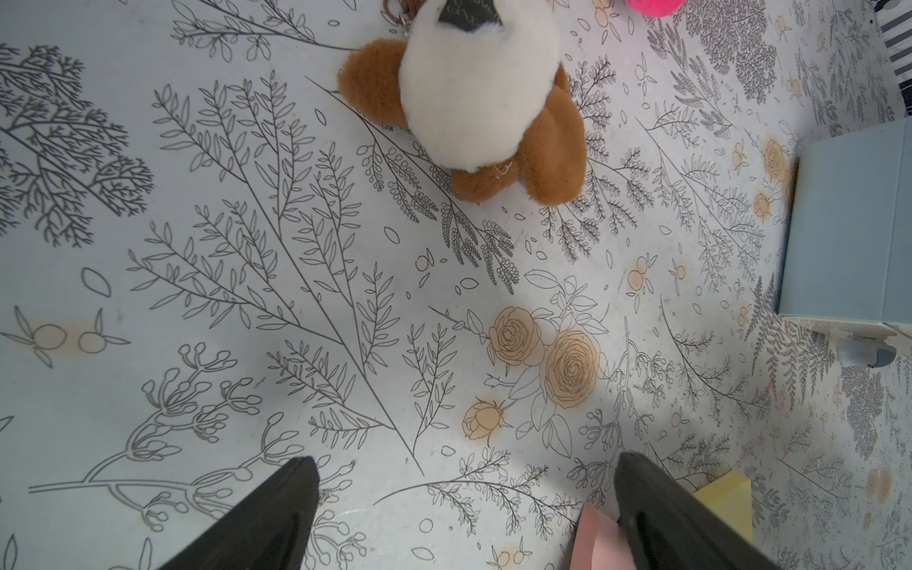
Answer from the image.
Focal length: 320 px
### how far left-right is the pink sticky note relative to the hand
right: 71 mm

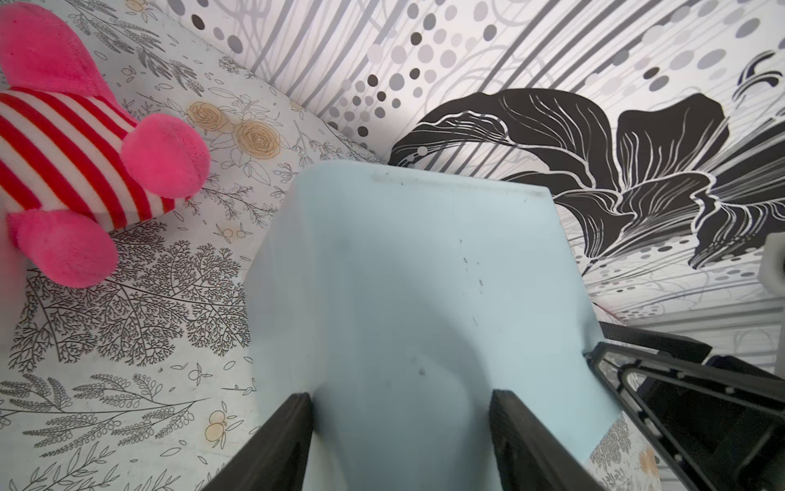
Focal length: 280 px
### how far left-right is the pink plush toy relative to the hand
left: 151 mm

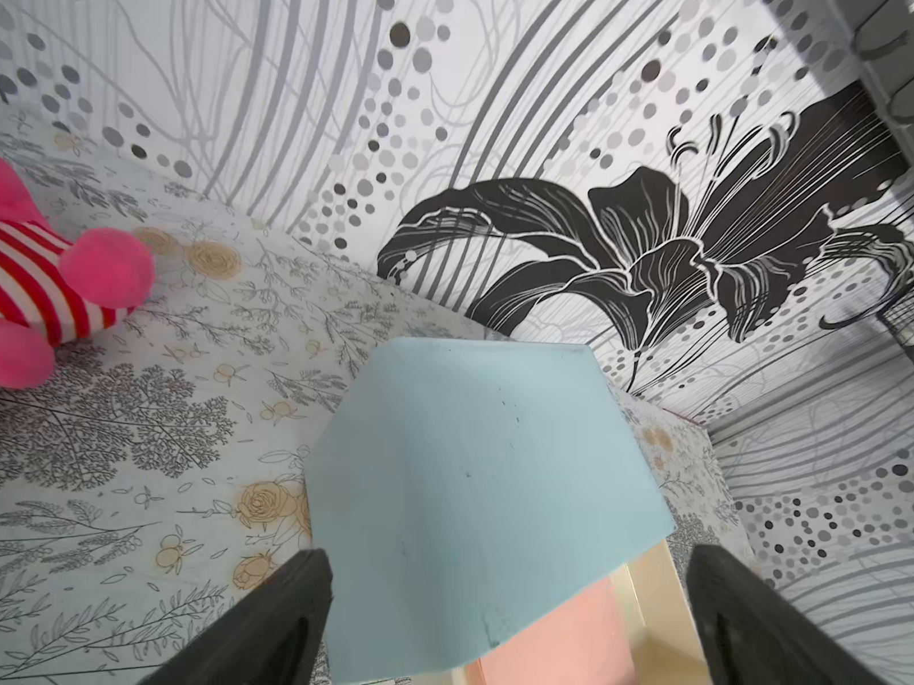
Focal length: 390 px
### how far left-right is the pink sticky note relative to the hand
right: 39 mm

